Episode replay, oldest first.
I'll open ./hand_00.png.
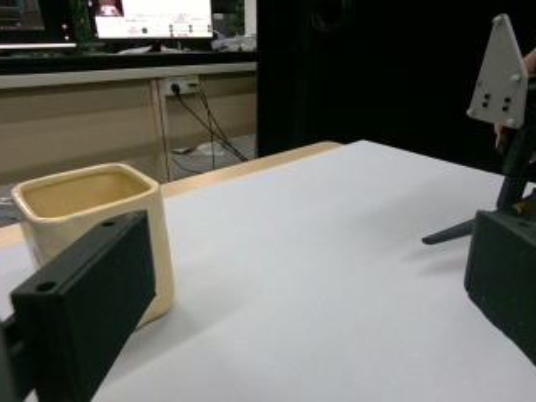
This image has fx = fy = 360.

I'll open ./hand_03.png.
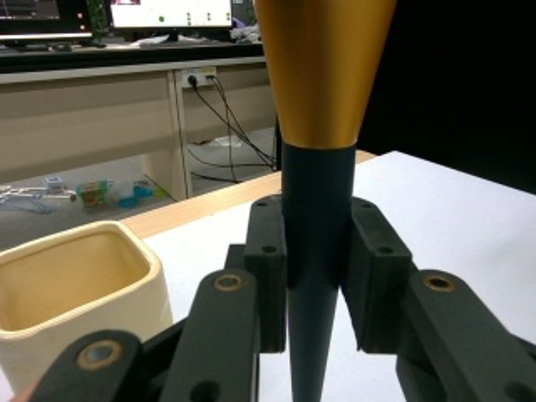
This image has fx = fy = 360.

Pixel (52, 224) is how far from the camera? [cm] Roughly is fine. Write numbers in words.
One hundred seventy centimetres

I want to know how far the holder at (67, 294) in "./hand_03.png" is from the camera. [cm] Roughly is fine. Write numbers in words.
Twenty-four centimetres

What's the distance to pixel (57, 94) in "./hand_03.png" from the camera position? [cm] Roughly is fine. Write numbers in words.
One hundred thirty-four centimetres

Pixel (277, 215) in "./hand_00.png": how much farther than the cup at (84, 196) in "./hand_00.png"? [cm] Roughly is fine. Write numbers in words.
Sixteen centimetres

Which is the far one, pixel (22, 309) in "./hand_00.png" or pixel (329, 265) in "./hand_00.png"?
Pixel (329, 265) in "./hand_00.png"

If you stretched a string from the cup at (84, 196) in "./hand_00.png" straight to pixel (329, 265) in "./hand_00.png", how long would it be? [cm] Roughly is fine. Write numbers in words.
Twenty-two centimetres

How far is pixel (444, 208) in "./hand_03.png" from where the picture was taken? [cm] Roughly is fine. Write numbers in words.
Forty-eight centimetres

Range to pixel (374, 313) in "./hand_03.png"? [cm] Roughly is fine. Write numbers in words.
Eight centimetres

